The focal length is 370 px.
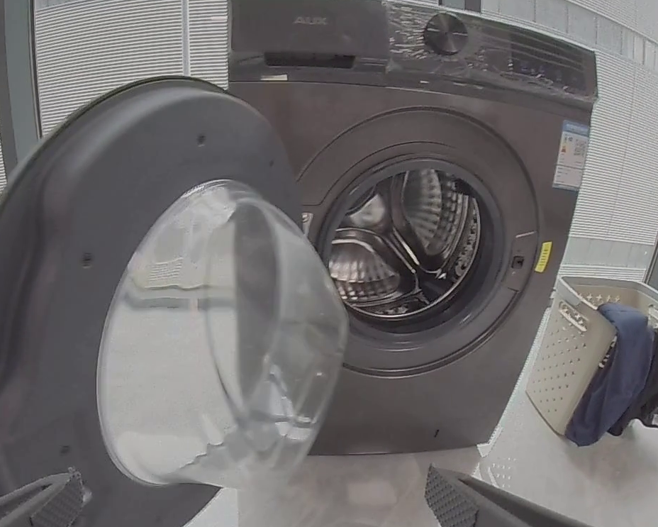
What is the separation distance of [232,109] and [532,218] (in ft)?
1.73

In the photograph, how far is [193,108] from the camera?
245 millimetres

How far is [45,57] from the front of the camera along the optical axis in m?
0.95

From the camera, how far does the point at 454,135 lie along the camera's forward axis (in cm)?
53.5

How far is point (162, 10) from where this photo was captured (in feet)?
3.25

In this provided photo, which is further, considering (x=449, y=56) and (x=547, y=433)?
(x=547, y=433)

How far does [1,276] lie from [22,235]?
2.5 cm

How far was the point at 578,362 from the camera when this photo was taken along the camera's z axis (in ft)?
2.68

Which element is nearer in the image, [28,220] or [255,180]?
[28,220]

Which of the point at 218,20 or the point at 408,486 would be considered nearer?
the point at 408,486

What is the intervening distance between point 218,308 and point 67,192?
5.77 inches

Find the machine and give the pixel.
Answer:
(417, 230)

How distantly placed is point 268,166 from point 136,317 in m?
0.22

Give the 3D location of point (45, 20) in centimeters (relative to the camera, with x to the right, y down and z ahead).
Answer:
(-91.6, -87.7, 90.2)

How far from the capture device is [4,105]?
851 millimetres

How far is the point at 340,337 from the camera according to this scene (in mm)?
424

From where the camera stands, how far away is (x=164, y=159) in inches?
8.79

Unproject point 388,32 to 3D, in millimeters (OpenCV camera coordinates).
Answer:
(90, -308, 461)
